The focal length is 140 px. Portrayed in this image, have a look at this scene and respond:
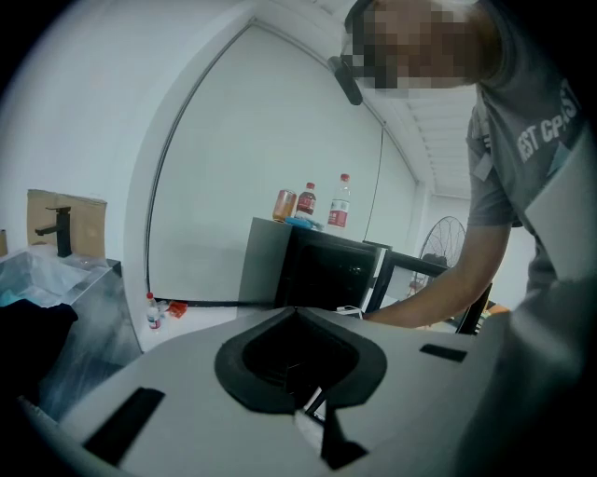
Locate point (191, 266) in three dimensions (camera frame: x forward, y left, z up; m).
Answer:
(0.657, 0.577, -0.158)

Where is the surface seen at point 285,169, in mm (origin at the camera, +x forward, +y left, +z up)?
(831, 72, 437)

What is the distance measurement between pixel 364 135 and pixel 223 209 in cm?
148.6

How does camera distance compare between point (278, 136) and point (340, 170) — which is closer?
point (278, 136)

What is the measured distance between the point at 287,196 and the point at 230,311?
81.6cm

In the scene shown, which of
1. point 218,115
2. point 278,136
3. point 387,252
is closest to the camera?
point 387,252

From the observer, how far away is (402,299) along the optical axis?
15.51 inches

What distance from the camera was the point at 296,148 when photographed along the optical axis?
2.740 ft

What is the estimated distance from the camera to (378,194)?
1.462 metres

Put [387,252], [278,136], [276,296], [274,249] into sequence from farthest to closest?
[278,136] → [387,252] → [274,249] → [276,296]

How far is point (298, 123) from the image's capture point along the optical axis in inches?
31.49

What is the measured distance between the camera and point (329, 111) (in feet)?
2.968

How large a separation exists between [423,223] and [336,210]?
3.046 meters

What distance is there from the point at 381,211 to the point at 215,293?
1.852 meters

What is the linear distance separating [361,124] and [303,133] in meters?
0.808

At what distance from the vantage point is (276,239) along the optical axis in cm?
31.1

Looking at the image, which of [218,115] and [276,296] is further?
[218,115]

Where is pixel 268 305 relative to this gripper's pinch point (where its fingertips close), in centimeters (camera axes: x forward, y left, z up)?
(19.2, 7.5, -10.1)

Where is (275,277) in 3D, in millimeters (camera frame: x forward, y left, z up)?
(288, 46, -82)

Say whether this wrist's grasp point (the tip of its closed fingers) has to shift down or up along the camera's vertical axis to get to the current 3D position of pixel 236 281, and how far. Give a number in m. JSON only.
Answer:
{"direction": "down", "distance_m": 0.216}

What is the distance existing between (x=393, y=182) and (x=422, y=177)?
1424 millimetres

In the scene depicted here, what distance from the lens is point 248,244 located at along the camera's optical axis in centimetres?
53.6

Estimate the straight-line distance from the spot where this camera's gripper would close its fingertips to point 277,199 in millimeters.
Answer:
422

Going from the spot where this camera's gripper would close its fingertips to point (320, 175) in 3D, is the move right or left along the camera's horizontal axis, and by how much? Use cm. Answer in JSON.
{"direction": "right", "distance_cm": 16.2}

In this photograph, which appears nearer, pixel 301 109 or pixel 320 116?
pixel 301 109

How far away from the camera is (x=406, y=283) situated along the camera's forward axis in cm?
38.8

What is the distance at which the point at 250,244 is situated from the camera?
1.684 ft
